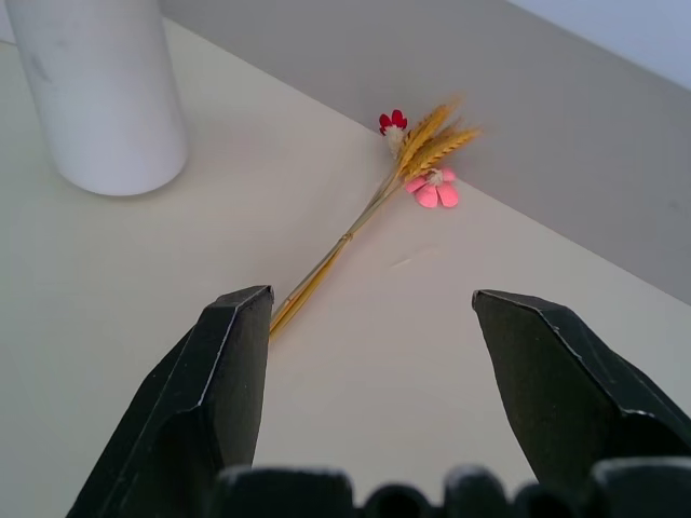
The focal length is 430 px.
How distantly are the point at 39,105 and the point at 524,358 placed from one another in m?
0.258

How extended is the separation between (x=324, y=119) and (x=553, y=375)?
0.345m

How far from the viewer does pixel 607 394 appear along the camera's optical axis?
0.061 meters

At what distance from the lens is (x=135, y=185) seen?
0.857 ft

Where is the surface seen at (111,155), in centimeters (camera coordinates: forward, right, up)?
(24.1, -13.0, 5.8)

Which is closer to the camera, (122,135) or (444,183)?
(122,135)

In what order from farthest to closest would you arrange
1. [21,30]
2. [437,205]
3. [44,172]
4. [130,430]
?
[437,205] > [44,172] > [21,30] > [130,430]

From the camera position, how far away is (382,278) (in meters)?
0.291

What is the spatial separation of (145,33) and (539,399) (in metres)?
0.232

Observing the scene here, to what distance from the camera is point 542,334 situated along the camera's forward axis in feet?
0.244

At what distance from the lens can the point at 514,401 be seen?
0.274ft

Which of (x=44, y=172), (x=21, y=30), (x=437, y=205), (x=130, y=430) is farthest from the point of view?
(x=437, y=205)

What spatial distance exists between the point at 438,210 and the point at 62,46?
10.35 inches

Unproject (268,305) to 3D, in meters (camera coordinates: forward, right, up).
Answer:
(0.099, -0.017, -0.011)

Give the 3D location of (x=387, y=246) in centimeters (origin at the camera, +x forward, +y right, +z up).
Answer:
(30.8, 3.4, 0.8)

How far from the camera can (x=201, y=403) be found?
60 millimetres

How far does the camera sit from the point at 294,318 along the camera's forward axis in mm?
260

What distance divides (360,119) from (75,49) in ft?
0.809

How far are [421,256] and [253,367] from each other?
24.4 centimetres

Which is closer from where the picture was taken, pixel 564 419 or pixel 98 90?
pixel 564 419

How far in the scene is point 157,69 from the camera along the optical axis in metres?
0.228

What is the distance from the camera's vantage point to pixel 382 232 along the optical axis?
1.033ft

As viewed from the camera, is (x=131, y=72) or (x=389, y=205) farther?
(x=389, y=205)
